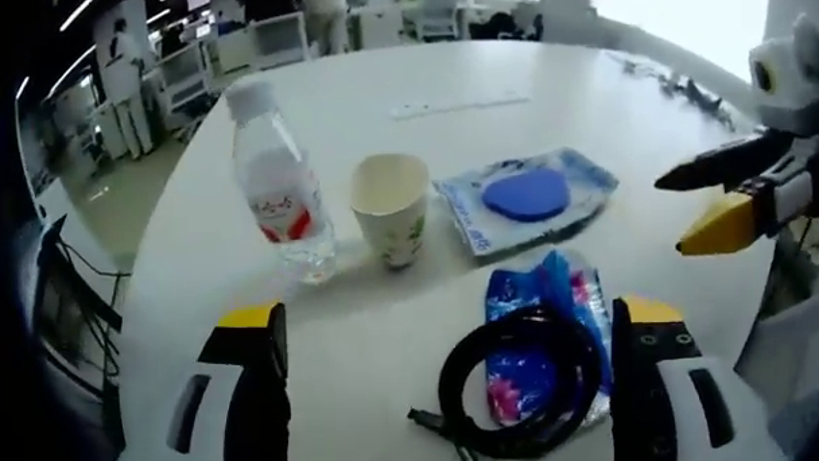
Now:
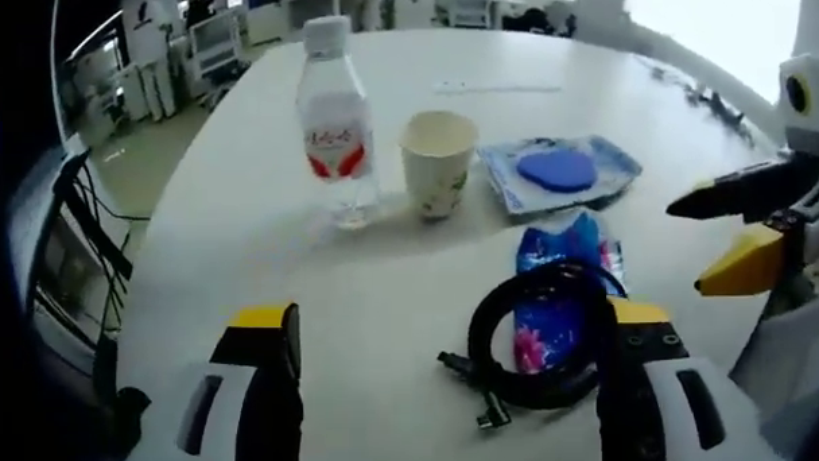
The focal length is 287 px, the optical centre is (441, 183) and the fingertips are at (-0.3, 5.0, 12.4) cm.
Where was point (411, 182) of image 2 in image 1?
[367, 233]
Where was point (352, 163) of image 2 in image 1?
[300, 227]
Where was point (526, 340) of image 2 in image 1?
[498, 389]
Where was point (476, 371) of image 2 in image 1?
[447, 425]
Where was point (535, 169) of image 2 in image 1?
[502, 198]
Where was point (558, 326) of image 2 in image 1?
[531, 375]
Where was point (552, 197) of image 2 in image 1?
[522, 228]
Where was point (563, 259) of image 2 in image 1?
[532, 304]
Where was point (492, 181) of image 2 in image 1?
[455, 220]
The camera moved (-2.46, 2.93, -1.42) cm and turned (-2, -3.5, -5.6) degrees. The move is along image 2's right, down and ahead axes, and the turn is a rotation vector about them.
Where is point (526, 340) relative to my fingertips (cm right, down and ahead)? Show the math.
Same point in image 1: (498, 389)
Lens distortion: too large to triangulate
Depth by eye ≈ 17.3 cm
Right of the camera ≈ 5.9 cm
Down from the camera ≈ 11.0 cm
Offset = (right, down, depth) − fingertips = (5.9, 11.0, 17.3) − (-0.3, 5.0, 12.4) = (6.2, 6.0, 4.9) cm
If I closed now, would that point be between the fingertips? no
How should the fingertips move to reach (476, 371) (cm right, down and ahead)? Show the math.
Same point in image 1: (447, 425)
Lens distortion: too large to triangulate
Depth by eye ≈ 14.8 cm
Right of the camera ≈ 2.2 cm
Down from the camera ≈ 11.5 cm
Offset = (right, down, depth) − fingertips = (2.2, 11.5, 14.8) − (-0.3, 5.0, 12.4) = (2.5, 6.5, 2.4) cm
If I closed now, would that point be between the fingertips? no
